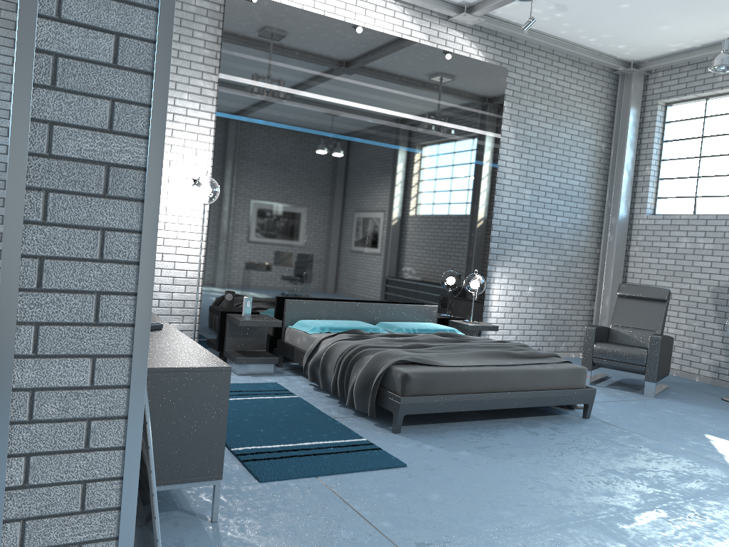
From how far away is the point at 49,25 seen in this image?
1.33 meters

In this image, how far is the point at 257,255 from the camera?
614 cm

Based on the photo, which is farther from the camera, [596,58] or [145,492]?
[596,58]

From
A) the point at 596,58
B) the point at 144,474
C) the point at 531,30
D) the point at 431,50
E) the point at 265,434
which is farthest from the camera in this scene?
the point at 596,58

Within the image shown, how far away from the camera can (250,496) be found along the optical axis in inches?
120

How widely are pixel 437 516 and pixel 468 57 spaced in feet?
18.3

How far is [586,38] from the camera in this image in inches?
301

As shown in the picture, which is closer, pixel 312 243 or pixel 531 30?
pixel 312 243

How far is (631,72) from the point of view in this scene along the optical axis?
838cm

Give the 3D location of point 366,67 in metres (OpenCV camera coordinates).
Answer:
(0.03, -2.14, 6.56)

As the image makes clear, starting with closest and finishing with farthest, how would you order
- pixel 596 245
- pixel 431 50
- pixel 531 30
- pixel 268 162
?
pixel 268 162 → pixel 431 50 → pixel 531 30 → pixel 596 245

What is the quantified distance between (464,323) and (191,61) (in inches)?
152

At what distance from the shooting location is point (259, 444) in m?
3.76

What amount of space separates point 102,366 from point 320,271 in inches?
199

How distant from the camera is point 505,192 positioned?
779 centimetres

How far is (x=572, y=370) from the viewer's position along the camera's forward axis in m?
5.11

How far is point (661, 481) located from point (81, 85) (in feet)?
12.5

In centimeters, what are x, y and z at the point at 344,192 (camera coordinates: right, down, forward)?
(-21, -84, 655)

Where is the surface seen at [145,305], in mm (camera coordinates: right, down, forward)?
(-507, 73, 1463)

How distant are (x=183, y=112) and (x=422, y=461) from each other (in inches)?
154

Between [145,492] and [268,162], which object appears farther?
[268,162]

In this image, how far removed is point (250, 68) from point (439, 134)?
2.25 metres

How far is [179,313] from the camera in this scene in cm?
597
